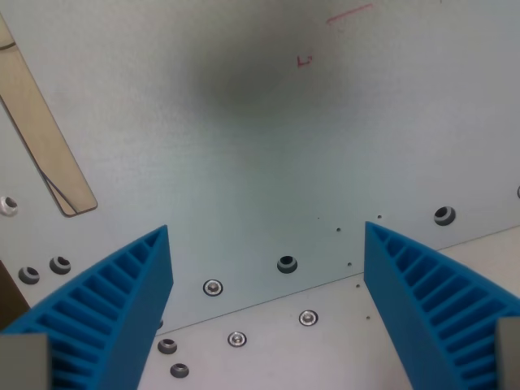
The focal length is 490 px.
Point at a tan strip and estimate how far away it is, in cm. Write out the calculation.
Pixel: (41, 138)
Edges: (16, 127), (48, 110)
Apparent size = sqrt((48 - 16)^2 + (127 - 110)^2) = 36 px
True size: about 3.0 cm
Distance from the camera = focal length * true size / apparent size = 490 * 3.0 / 36 = 40.8 cm
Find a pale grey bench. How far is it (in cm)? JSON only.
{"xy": [268, 154], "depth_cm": 39.7}
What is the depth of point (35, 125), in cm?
38.2
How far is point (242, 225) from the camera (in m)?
0.42
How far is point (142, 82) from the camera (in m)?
0.37
